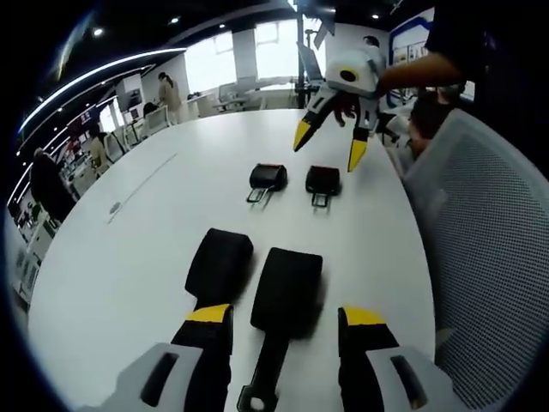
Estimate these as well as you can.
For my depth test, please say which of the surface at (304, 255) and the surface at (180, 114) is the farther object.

The surface at (180, 114) lies farther out.

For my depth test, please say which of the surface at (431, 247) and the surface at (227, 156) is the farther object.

The surface at (227, 156) lies farther out.

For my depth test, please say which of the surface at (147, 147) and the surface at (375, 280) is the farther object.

The surface at (147, 147) lies farther out.

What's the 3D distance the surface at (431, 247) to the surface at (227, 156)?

About 420 millimetres apart.

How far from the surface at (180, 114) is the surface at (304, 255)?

Roughly 3672 millimetres.

